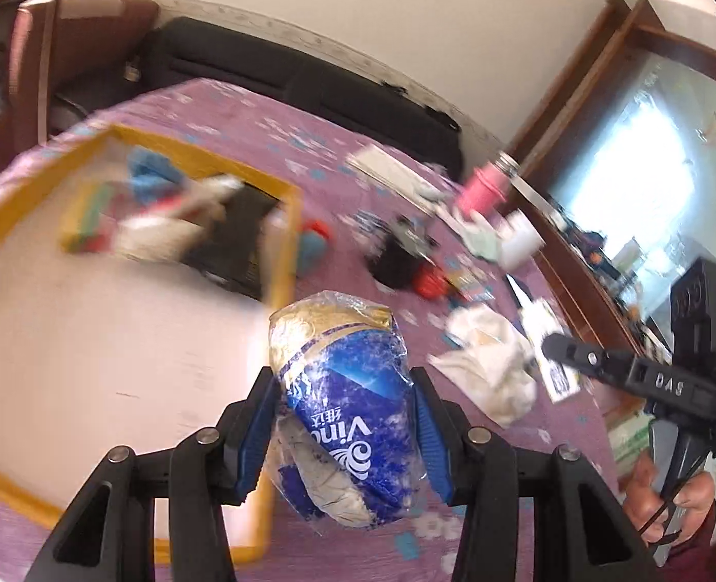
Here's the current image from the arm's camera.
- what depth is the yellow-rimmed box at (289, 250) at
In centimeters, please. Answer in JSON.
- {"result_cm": 23.3}
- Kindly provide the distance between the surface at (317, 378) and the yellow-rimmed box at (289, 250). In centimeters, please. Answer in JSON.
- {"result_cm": 14.2}
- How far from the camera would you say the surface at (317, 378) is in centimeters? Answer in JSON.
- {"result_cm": 11.1}
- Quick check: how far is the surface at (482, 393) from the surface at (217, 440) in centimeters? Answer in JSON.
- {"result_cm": 26.8}
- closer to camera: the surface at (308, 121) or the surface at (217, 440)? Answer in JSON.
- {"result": "surface at (217, 440)"}
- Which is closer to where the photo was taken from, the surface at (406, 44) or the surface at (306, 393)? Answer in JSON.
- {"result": "surface at (306, 393)"}
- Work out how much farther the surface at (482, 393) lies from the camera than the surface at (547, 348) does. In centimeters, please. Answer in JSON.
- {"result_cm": 9.6}
